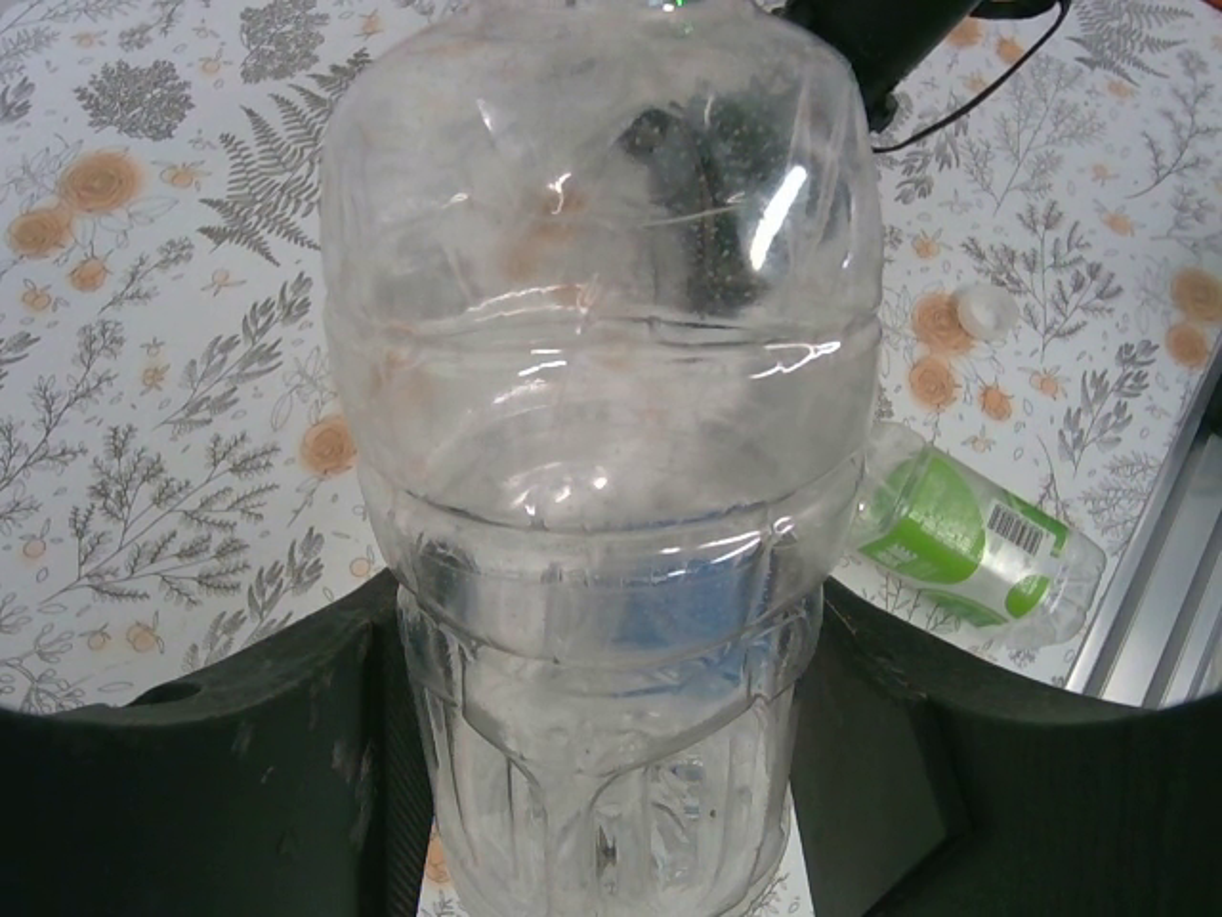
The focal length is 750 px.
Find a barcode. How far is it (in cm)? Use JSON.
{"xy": [1007, 524], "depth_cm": 34.2}
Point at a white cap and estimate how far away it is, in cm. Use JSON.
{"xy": [986, 306], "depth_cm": 44.8}
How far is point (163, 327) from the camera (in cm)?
38.6
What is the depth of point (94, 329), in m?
0.382
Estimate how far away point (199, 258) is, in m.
0.401
